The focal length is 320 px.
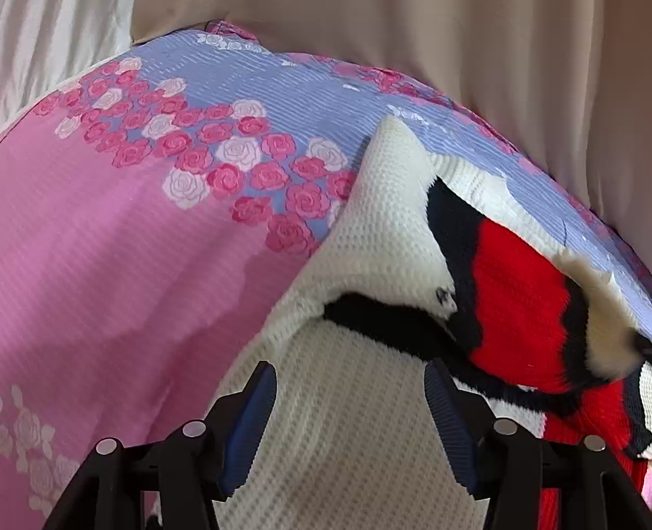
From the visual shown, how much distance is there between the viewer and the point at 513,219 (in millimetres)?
272

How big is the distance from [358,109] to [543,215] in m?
0.235

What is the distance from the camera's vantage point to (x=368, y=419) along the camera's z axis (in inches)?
6.23

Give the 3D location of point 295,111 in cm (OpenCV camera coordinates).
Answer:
(-3.0, -14.5, 27.9)

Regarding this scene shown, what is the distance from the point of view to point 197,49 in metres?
0.304

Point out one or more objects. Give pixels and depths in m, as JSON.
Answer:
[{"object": "beige curtain", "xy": [454, 47], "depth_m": 0.328}]

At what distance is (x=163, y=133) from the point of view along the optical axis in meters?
0.228

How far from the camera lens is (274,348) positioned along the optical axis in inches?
6.15

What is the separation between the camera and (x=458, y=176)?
0.873 ft

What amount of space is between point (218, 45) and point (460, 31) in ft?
1.000

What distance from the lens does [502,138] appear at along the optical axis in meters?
0.397

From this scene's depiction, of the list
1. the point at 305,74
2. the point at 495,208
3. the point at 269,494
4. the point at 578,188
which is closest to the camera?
the point at 269,494

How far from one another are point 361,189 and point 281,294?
8.1 cm

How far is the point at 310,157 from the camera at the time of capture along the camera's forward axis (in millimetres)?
252

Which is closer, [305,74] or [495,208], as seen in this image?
[495,208]

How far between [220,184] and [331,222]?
84 millimetres

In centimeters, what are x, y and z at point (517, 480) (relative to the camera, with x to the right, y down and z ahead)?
(4.2, 4.7, 4.9)

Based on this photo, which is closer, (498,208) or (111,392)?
(111,392)
